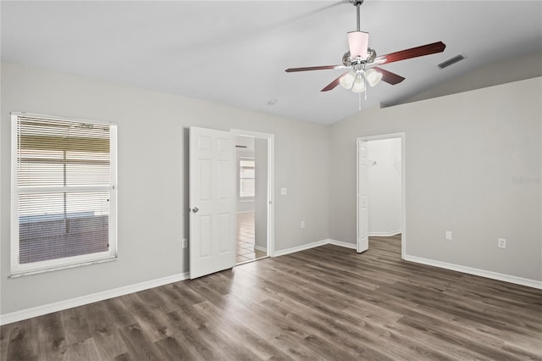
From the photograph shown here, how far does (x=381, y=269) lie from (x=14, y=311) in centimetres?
448

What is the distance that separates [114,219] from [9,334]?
1.33 m

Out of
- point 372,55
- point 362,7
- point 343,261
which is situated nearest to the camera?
point 372,55

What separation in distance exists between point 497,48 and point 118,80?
4938 millimetres

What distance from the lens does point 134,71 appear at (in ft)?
10.4

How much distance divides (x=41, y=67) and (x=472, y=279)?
5.82 m

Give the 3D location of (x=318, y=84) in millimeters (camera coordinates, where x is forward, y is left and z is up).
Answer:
(4199, -698, 1428)

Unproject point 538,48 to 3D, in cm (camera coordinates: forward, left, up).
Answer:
(388, -367, 181)

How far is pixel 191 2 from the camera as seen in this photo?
2289 mm

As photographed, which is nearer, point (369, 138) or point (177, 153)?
point (177, 153)

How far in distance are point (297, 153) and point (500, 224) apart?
3.31 meters

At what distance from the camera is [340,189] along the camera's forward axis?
5938 mm

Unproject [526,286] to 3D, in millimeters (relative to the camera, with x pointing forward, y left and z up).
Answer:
(3676, -3321, -1372)

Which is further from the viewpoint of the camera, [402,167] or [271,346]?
[402,167]

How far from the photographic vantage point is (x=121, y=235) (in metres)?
3.39

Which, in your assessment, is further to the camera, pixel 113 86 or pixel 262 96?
pixel 262 96

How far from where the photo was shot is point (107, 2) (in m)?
2.16

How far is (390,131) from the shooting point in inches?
199

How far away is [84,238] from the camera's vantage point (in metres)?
3.17

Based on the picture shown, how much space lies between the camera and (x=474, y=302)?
10.4 feet

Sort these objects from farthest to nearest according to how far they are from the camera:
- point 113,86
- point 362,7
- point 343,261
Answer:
point 343,261 > point 113,86 > point 362,7

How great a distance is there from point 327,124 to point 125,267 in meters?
4.54

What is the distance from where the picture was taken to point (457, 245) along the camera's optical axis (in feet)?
14.1
